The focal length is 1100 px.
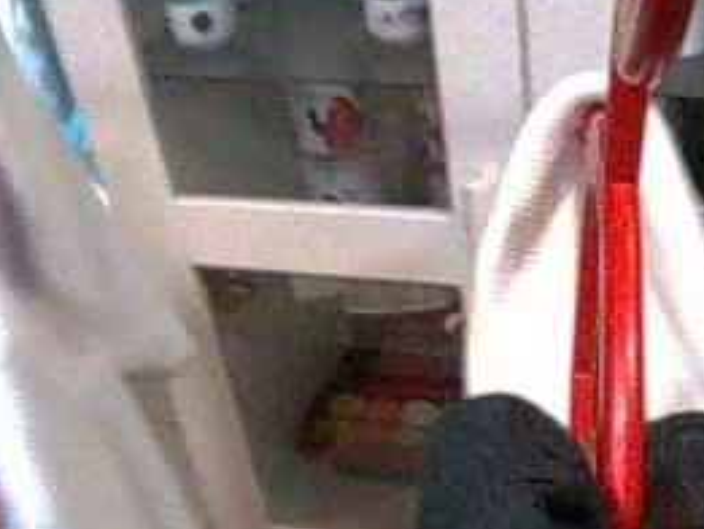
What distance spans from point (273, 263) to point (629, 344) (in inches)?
33.45

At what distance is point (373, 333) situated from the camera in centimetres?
107.4

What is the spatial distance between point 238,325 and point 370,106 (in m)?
0.245

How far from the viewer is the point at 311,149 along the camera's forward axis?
94.3 cm

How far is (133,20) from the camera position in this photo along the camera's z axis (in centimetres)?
87.7

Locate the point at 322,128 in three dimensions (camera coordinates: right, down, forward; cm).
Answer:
(-2.1, -11.1, 92.6)

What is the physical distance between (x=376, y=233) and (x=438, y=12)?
0.686ft

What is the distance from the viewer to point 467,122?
30.82 inches

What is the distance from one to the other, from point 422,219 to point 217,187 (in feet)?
0.627

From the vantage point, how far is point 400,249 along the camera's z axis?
890 mm

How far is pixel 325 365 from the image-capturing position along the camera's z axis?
1.133m

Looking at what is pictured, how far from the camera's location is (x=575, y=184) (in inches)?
5.54

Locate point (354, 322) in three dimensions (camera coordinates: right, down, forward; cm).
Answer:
(0.5, 5.8, 109.4)

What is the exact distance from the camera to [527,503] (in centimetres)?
7.4

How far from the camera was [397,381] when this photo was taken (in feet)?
3.527

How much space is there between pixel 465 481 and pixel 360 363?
102.1 centimetres

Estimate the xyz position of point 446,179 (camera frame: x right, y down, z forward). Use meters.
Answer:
(0.077, -0.067, 0.883)
